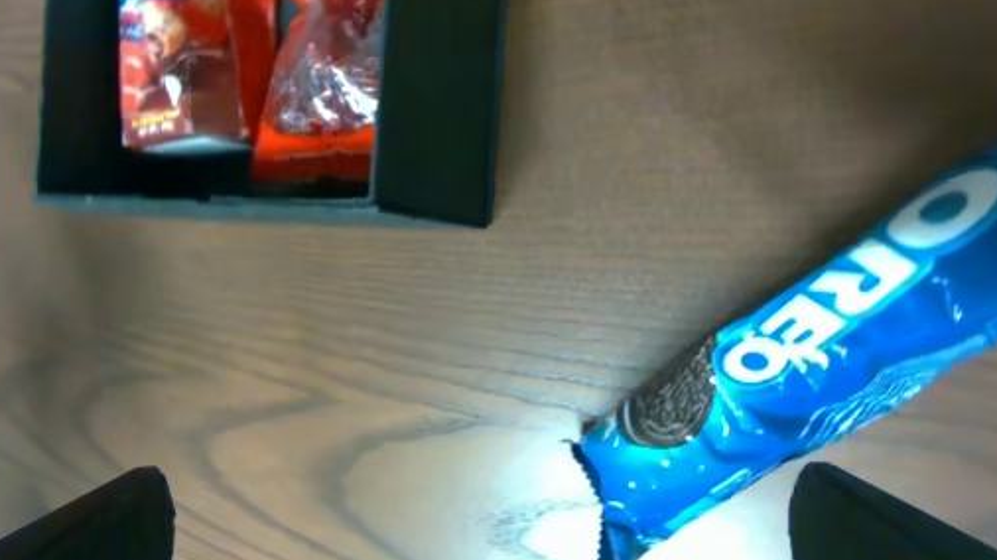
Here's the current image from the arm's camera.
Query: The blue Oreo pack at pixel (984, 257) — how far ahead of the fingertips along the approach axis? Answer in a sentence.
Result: The approach-axis offset between the TCP and the blue Oreo pack at pixel (984, 257) is 76 mm.
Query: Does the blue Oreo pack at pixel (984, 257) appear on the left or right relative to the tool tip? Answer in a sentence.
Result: To line up with the blue Oreo pack at pixel (984, 257), the gripper must shift right.
